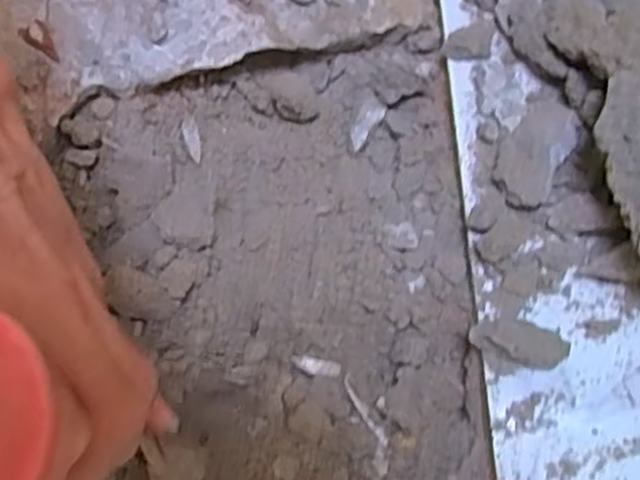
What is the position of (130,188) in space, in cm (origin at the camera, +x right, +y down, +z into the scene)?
(-12.1, -3.3, 46.6)

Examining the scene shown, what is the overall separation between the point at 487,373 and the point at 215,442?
6.61 inches

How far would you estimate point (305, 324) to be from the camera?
43.2 cm

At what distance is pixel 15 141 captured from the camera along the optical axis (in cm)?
29.8

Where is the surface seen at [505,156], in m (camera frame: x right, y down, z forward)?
(0.112, -0.050, 0.437)

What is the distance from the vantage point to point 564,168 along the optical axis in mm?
443

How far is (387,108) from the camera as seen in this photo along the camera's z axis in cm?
49.2

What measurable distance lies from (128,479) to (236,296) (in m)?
0.123

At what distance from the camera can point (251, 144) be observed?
494 mm

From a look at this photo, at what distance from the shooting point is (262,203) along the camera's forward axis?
1.538 ft

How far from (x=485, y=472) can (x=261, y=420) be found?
0.137m

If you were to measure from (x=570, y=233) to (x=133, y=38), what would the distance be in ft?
1.006

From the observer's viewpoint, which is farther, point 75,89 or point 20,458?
point 75,89

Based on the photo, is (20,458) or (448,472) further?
(448,472)

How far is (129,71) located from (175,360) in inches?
7.51

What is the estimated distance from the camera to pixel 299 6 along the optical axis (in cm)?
48.7

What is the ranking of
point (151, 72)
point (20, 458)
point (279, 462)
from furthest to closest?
1. point (151, 72)
2. point (279, 462)
3. point (20, 458)

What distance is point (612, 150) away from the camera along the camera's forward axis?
39.1 cm

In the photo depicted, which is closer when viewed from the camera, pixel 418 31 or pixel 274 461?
pixel 274 461

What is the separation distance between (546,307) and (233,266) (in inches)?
7.52

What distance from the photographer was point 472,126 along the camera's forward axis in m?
0.462

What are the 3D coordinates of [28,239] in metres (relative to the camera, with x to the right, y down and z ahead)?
(-0.108, 0.000, 0.270)

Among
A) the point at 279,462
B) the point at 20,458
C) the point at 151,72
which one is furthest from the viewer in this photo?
the point at 151,72
